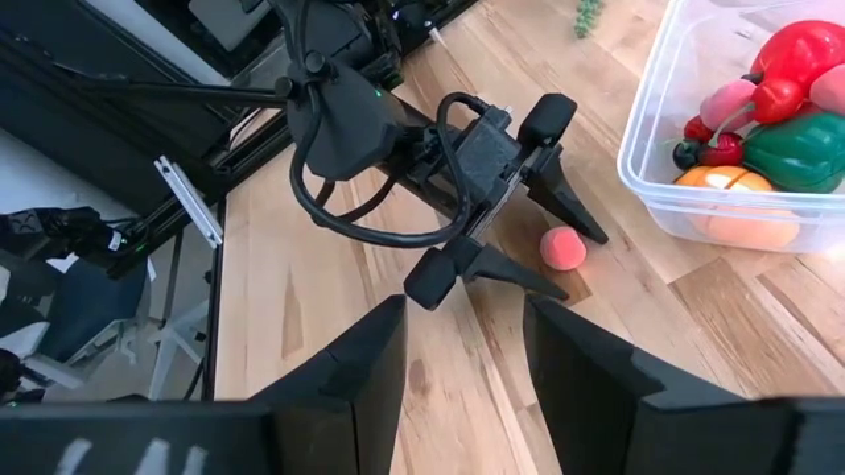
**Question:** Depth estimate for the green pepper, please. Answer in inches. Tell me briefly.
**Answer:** 9.7 inches from the camera.

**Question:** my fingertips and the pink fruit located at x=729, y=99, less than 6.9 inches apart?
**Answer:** No

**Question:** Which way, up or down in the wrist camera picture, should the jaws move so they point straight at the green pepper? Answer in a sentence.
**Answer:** I'd say up.

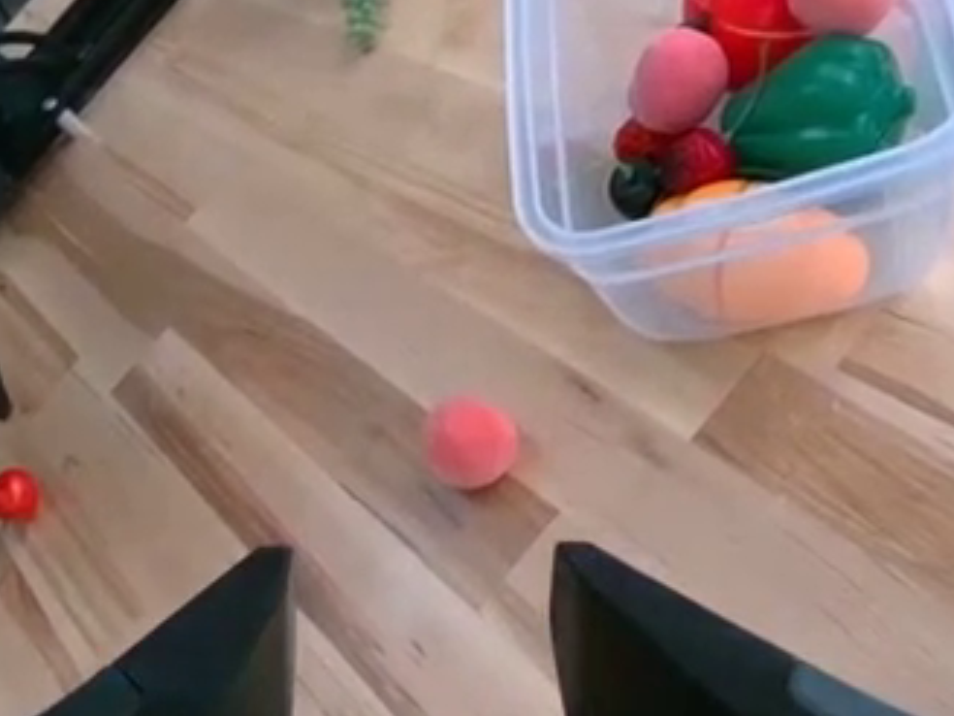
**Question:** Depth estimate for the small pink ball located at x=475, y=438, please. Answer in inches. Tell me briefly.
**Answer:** 12.9 inches from the camera.

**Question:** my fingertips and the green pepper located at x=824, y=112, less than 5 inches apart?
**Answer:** No

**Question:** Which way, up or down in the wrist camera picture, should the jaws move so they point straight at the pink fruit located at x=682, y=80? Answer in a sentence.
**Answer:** I'd say up.

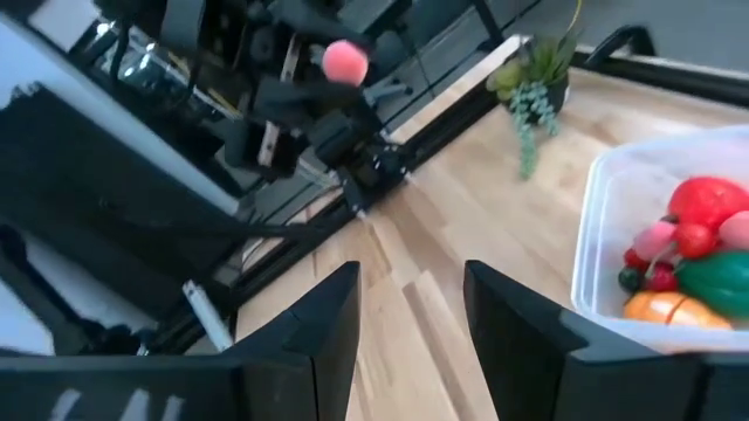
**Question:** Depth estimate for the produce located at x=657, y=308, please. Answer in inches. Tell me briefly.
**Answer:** 11.1 inches from the camera.

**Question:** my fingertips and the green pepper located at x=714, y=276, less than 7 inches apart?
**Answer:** No

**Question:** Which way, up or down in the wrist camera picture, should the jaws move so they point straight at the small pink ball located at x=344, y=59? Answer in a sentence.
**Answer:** I'd say up.

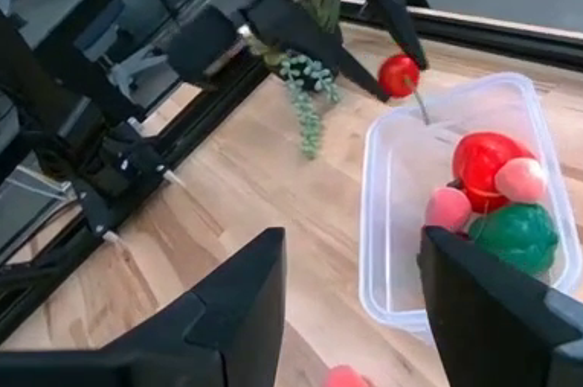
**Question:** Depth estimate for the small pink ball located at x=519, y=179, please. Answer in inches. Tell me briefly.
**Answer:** 12.5 inches from the camera.

